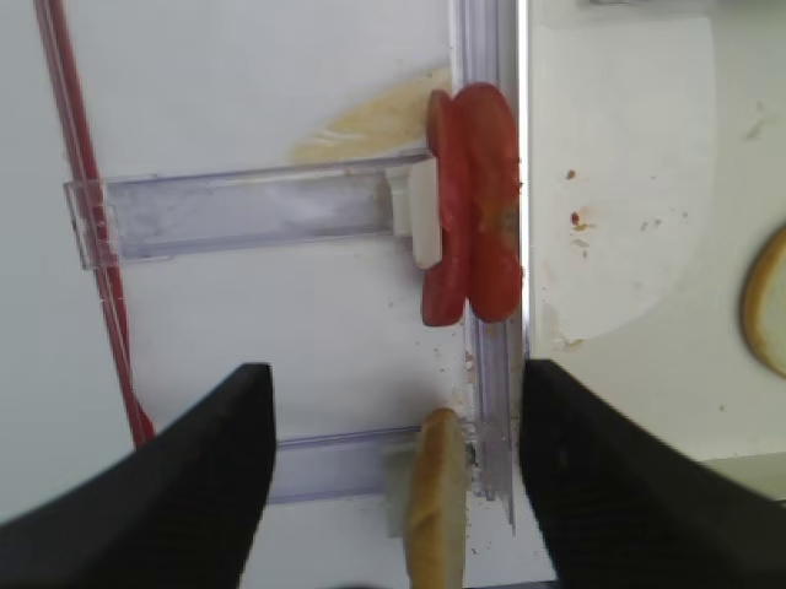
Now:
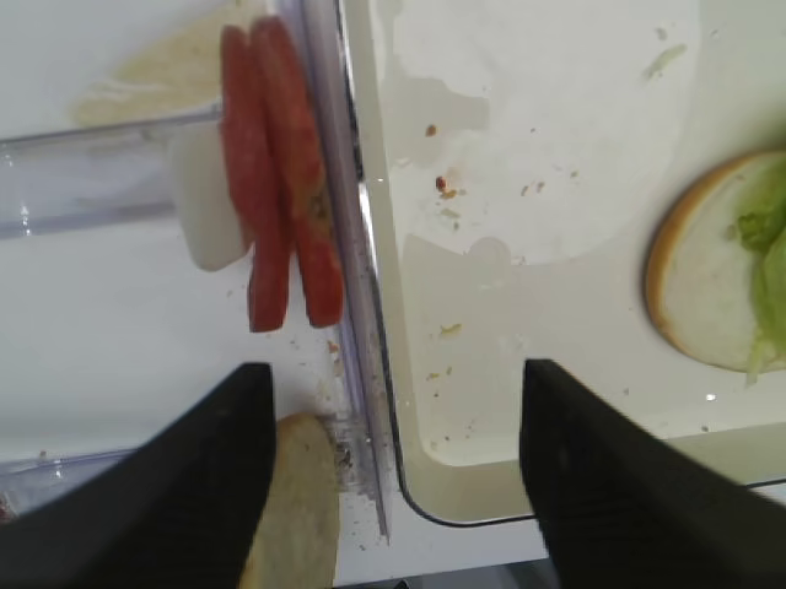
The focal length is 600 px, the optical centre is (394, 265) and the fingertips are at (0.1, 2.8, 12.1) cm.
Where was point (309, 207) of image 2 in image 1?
[502, 222]
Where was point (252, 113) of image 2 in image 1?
[461, 150]
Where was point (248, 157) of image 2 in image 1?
[456, 183]
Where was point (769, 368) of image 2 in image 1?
out of view
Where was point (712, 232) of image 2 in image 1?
out of view
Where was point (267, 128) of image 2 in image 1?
[469, 162]
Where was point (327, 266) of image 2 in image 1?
[513, 267]
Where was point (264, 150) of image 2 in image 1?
[466, 178]
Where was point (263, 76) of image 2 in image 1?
[470, 124]
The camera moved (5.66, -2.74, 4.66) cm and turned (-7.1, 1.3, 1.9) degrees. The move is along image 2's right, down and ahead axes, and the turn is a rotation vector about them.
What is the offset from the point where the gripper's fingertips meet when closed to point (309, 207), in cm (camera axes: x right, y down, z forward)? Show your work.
Same point in image 1: (502, 222)
Lens distortion: small
With the camera's turn undone = (502, 222) rotated by (7.1, -1.3, -1.9) degrees = (487, 143)
Parallax in x = 487 − 309 = 178 px
Pixels from centre = 487 − 394 = 93 px
Depth = (focal length × move right − pixels from centre × move ahead) / parallax = (600 × 5.66 − 93 × 4.66) / 178 = (3396 − 433.38) / 178 = 2962.62 / 178 = 16.6 cm
Right of the camera = (x − centre x) × depth / focal length = (309 − 394) × 16.6 / 600 = -2.4 cm
Down from the camera = (y − centre y) × depth / focal length = (207 − 265) × 16.6 / 600 = -1.6 cm
Offset = (right, down, depth) − fingertips = (-2.4, -1.6, 16.6) − (0.1, 2.8, 12.1) = (-2.5, -4.4, 4.5) cm
Between the fingers? no
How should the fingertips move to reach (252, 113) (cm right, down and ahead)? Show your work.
Same point in image 1: (461, 150)
Lens distortion: small
With the camera's turn undone = (461, 150) rotated by (7.1, -1.3, -1.9) degrees = (444, 69)
Parallax in x = 444 − 252 = 192 px
Pixels from centre = 444 − 394 = 50 px
Depth = (focal length × move right − pixels from centre × move ahead) / parallax = (600 × 5.66 − 50 × 4.66) / 192 = (3396 − 233) / 192 = 3163 / 192 = 16.5 cm
Right of the camera = (x − centre x) × depth / focal length = (252 − 394) × 16.5 / 600 = -3.9 cm
Down from the camera = (y − centre y) × depth / focal length = (113 − 265) × 16.5 / 600 = -4.2 cm
Offset = (right, down, depth) − fingertips = (-3.9, -4.2, 16.5) − (0.1, 2.8, 12.1) = (-4.0, -7.0, 4.4) cm
Between the fingers? no
